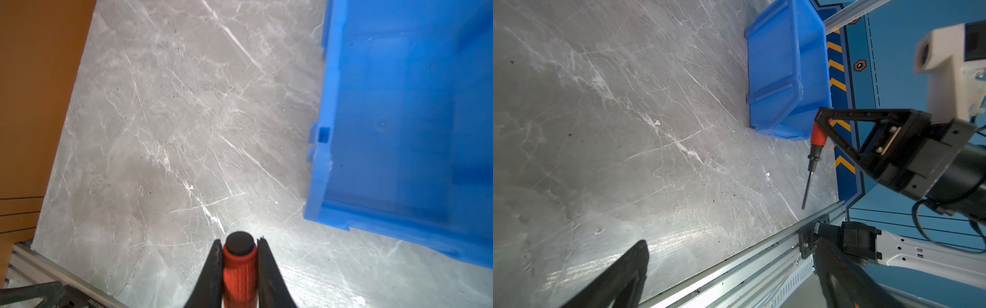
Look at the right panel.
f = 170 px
> What movement along the gripper's own three axes takes its tips to the screwdriver at pixel [816, 136]? Reply in plain English.
The screwdriver at pixel [816, 136] is 4.0 inches right, 0.4 inches up and 5.1 inches forward.
> To aim at the blue bin at pixel [781, 69], where should the TCP go, across and up or down? Reply in plain English.
It needs 3.4 inches right and 2.8 inches up.
> Tell me whether the jaws would still fall short of the blue bin at pixel [781, 69] once pushed 30 inches along their axis. Yes or no?
No.
